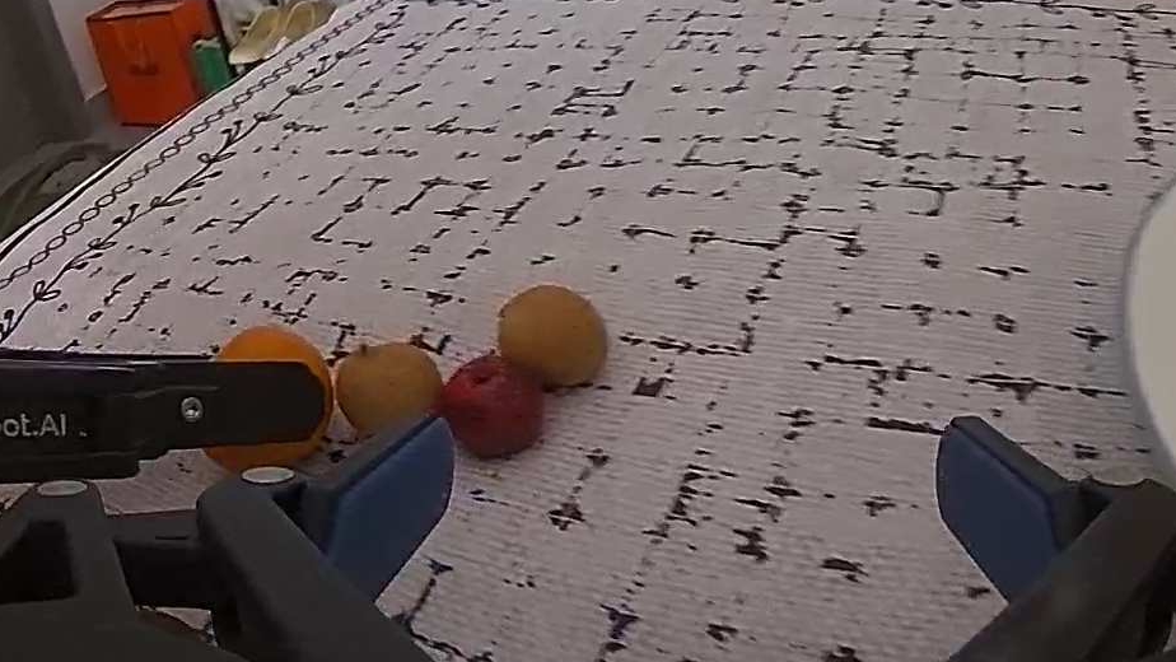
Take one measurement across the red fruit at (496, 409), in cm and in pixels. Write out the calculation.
Actual size ~ 2.5 cm
Edge pixels: (468, 362), (521, 452)
Size in pixels = sqrt((521 - 468)**2 + (452 - 362)**2) = 104 px
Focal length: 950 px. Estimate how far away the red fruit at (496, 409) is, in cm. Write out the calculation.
Depth = focal length * actual size / size in pixels = 950 * 2.5 / 104 = 22.8 cm
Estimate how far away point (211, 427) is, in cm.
17.0
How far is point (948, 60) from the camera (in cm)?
36.6
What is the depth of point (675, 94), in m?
0.372
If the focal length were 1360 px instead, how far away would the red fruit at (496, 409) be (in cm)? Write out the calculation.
Depth = focal length * actual size / size in pixels = 1360 * 2.5 / 104 = 32.7 cm
